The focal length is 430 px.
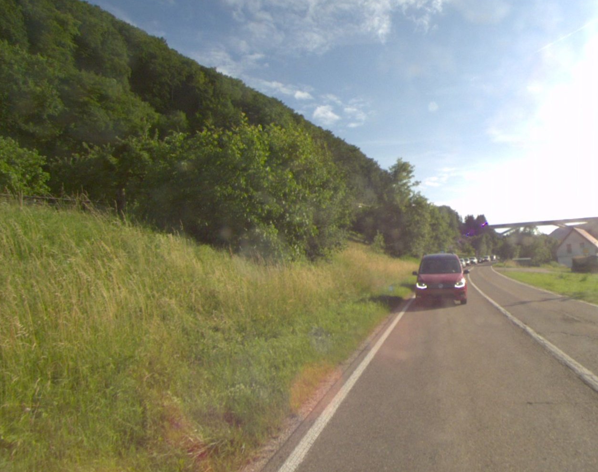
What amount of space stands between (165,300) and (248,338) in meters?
1.83

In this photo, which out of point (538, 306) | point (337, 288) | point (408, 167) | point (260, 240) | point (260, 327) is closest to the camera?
point (260, 327)

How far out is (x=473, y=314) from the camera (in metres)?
11.8

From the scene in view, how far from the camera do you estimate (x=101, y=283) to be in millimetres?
9273

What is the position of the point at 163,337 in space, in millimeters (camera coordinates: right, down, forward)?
(-1824, 1480, 7023)

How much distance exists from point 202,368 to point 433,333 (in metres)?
4.92

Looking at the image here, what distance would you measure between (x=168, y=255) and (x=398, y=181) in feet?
151

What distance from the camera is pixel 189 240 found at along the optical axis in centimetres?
1638

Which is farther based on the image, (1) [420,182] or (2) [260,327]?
(1) [420,182]

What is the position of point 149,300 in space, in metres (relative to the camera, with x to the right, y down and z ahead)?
(-2.77, 1.32, 9.81)

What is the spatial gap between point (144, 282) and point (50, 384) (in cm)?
477

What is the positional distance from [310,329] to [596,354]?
5930 millimetres

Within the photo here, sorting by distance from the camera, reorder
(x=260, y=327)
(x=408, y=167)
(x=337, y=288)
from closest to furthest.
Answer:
(x=260, y=327) → (x=337, y=288) → (x=408, y=167)

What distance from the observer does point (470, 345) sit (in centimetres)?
754

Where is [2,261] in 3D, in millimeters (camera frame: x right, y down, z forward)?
(-4174, 431, 8033)

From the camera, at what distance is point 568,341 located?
23.4 ft

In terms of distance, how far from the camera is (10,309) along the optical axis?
7.20 m

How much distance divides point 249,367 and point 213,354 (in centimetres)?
111

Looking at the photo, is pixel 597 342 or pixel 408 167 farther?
pixel 408 167

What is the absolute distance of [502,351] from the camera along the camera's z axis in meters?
6.82

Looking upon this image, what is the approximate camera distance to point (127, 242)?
11.7m

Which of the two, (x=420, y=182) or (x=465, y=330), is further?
(x=420, y=182)

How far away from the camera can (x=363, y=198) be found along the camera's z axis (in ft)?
249
